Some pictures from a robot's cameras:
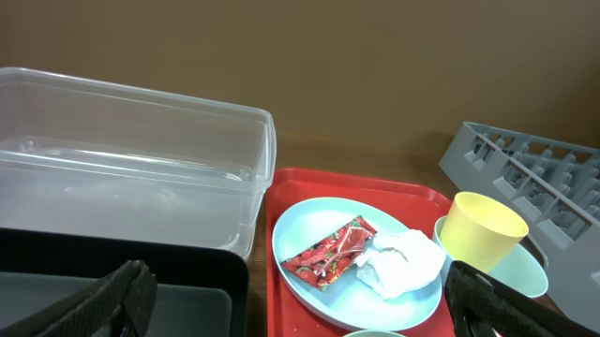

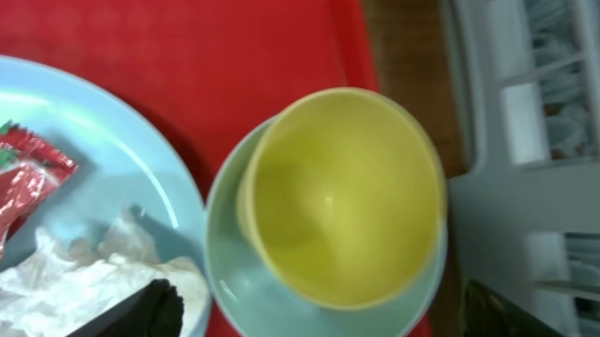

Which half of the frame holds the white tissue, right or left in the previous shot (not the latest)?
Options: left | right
right
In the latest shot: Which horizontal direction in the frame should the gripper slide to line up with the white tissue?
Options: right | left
left
